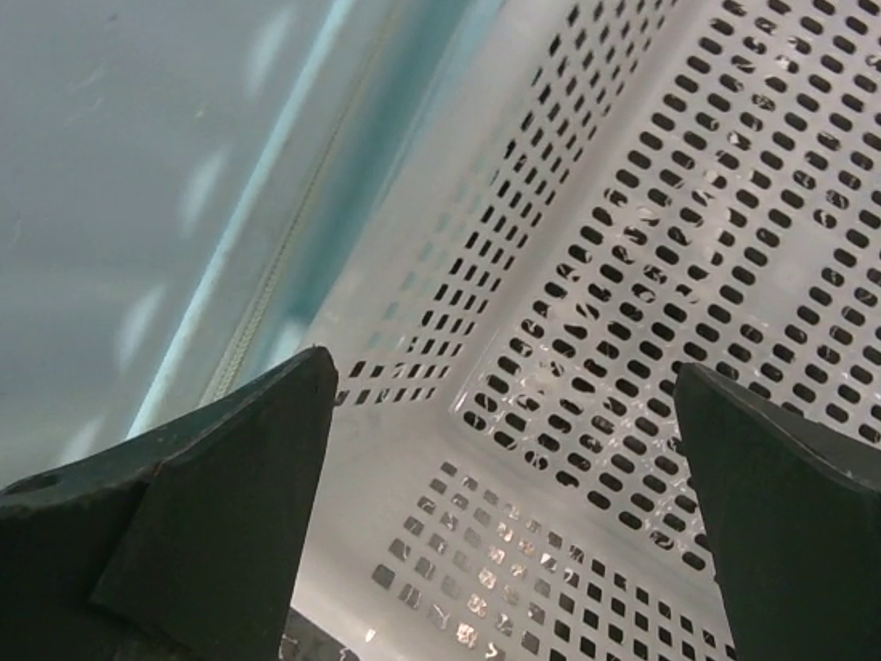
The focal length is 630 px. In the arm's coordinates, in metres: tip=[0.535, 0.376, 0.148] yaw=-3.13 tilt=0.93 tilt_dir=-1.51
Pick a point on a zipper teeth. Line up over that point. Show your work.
Zipper teeth: at (227, 376)
Where the gripper would land: (524, 350)
Offset right in the image ≈ -0.070 m
Offset up in the image ≈ -0.001 m
Image right, in the arm's axes = (cos(yaw), sin(yaw)) = (cos(-3.13), sin(-3.13)) = (-1.000, -0.012)
Image up, in the arm's axes = (-sin(yaw), cos(yaw)) = (0.012, -1.000)
Move = offset right × image right + offset up × image up = -0.070 × (-1.000, -0.012) + (-0.001) × (0.012, -1.000) = (0.070, 0.002) m
Goal = tip + move = (0.535, 0.376) + (0.070, 0.002) = (0.605, 0.378) m
Length of the move = √(0.070² + 0.002²) = 0.070 m
Already lined up (within 0.02 m)? 0.070 ≥ 0.02, so no
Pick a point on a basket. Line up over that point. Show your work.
Basket: at (718, 148)
Where the gripper would land: (524, 350)
Offset right in the image ≈ 0.085 m
Offset up in the image ≈ 0.085 m
Image right, in the arm's axes = (cos(yaw), sin(yaw)) = (cos(-3.13), sin(-3.13)) = (-1.000, -0.012)
Image up, in the arm's axes = (-sin(yaw), cos(yaw)) = (0.012, -1.000)
Move = offset right × image right + offset up × image up = 0.085 × (-1.000, -0.012) + 0.085 × (0.012, -1.000) = (-0.084, -0.086) m
Goal = tip + move = (0.535, 0.376) + (-0.084, -0.086) = (0.451, 0.290) m
Length of the move = √((-0.084)² + (-0.086)²) = 0.120 m
Already lined up (within 0.02 m)? 0.120 ≥ 0.02, so no
